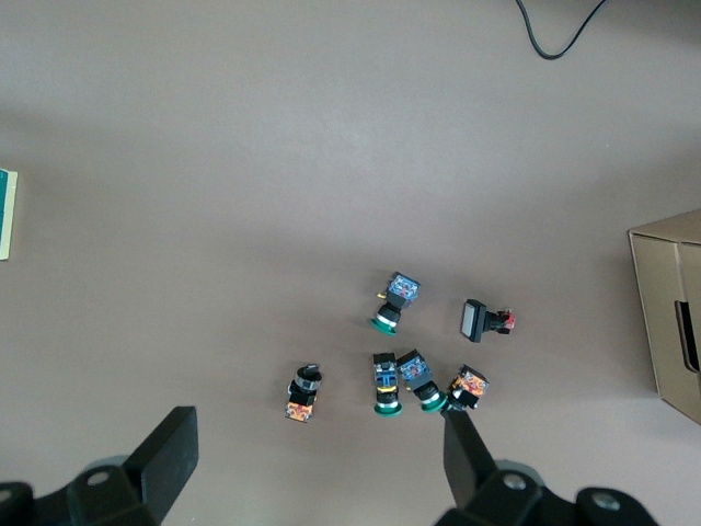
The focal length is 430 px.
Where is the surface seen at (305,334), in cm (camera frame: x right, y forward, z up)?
(-6.6, 57.9, -9.5)

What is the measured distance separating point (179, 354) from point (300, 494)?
0.272 m

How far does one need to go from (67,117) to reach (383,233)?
0.433m

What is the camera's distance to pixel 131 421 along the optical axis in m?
0.607

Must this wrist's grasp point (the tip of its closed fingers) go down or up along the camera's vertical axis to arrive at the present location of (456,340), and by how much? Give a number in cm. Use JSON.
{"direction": "down", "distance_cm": 4.3}

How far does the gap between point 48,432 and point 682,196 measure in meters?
0.931

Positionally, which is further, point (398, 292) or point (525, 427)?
point (525, 427)

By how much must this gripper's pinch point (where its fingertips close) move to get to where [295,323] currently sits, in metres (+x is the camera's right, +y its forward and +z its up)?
(-0.068, 0.413, -0.021)

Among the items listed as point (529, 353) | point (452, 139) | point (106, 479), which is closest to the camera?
point (106, 479)

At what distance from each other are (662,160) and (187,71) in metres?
0.608

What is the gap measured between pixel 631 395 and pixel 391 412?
337mm

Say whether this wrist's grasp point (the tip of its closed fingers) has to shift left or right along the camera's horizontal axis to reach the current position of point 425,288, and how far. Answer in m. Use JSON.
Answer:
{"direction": "right", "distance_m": 0.107}

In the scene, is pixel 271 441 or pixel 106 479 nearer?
pixel 106 479

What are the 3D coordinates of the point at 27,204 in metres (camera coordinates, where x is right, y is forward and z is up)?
(-0.433, 0.558, 0.080)

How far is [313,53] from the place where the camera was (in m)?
0.520

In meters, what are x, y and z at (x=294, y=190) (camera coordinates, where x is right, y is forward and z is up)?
(-0.076, 0.548, 0.096)

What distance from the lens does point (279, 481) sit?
2.026 feet

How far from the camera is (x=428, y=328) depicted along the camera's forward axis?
0.574 metres

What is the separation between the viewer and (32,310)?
0.583 m

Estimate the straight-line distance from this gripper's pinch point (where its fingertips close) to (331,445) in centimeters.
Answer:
48.6

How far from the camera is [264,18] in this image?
51.4 centimetres

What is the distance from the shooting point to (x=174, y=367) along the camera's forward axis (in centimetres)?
59.1

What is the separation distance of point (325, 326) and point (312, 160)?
21.9 cm

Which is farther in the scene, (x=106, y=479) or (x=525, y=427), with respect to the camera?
(x=525, y=427)

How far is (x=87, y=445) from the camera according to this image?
614mm

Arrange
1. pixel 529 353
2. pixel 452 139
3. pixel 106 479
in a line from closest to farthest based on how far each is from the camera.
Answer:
pixel 106 479, pixel 452 139, pixel 529 353

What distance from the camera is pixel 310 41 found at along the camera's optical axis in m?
0.518
